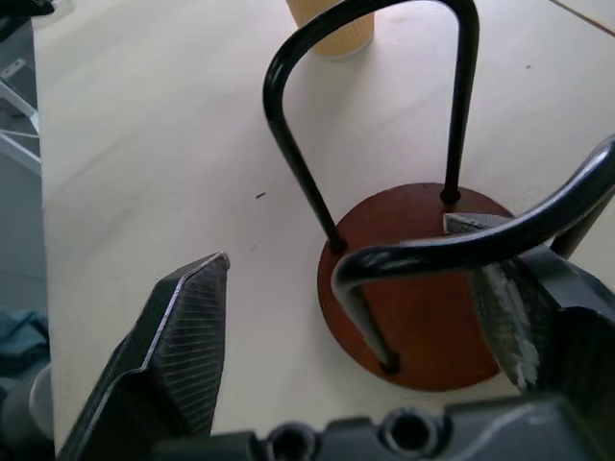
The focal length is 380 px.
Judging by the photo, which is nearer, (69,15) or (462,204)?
(462,204)

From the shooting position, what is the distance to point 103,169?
0.898ft

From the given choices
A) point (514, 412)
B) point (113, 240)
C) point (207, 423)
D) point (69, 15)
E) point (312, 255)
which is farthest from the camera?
point (69, 15)

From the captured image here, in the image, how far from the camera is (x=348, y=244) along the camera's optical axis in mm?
192

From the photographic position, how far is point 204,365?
0.248ft

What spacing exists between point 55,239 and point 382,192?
215 mm

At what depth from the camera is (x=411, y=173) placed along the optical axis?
0.205 meters

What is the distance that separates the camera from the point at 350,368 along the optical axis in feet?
0.529

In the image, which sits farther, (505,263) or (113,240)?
(113,240)

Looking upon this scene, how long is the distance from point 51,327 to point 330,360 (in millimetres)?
167

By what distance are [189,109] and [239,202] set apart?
103 millimetres

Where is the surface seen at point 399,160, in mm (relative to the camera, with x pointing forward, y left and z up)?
(212, -53, 39)

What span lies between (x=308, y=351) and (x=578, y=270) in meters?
0.121

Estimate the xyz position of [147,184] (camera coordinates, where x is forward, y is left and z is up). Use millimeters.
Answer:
(253, 104, 30)

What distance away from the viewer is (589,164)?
6.1 centimetres

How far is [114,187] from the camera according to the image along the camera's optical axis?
26.1 centimetres

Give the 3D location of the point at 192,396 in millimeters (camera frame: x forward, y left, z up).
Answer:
(70, 21, -31)

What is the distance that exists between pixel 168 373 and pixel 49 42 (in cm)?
46.8

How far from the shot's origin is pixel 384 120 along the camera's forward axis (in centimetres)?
23.0

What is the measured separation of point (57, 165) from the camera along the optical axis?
0.289m

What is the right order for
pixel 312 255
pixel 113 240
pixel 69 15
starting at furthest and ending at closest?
pixel 69 15
pixel 113 240
pixel 312 255

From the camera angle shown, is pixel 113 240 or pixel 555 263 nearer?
pixel 555 263

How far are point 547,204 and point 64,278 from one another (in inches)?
10.09
